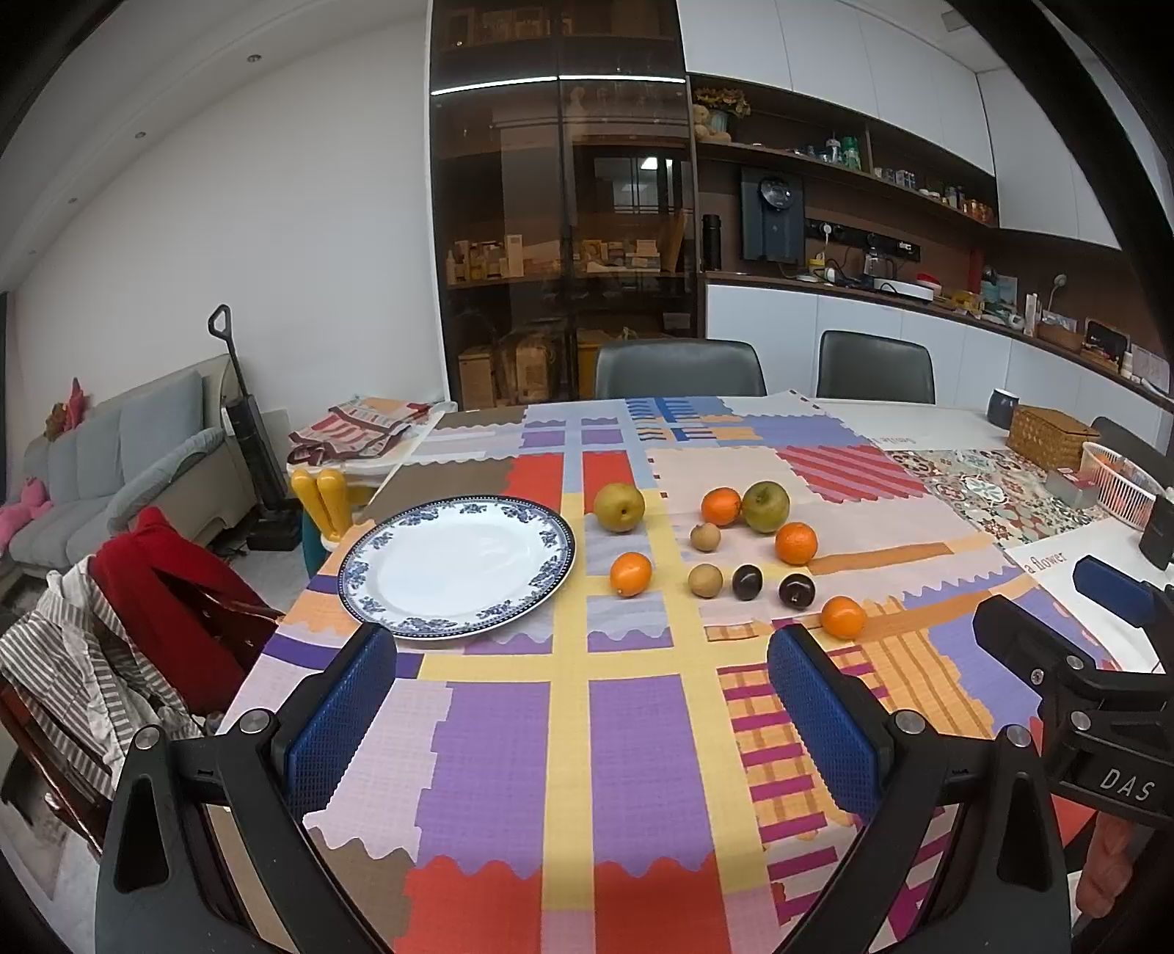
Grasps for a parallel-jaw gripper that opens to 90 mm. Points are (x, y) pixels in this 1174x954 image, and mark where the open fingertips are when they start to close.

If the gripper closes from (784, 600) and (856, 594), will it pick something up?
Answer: No

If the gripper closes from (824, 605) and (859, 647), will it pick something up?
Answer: Yes

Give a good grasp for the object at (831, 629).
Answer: [[801, 635], [875, 622]]

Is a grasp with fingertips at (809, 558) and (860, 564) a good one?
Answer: No

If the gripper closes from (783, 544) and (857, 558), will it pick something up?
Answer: No

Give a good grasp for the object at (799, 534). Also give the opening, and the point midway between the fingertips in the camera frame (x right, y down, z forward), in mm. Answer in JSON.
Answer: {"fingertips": [[766, 550], [820, 557]], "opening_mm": 53, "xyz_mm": [194, 50, 379]}

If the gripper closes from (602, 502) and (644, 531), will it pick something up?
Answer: Yes

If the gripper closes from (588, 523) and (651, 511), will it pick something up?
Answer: Yes

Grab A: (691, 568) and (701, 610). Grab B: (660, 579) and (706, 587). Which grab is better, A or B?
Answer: A

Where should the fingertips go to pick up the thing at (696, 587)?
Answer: [[682, 583], [726, 592]]

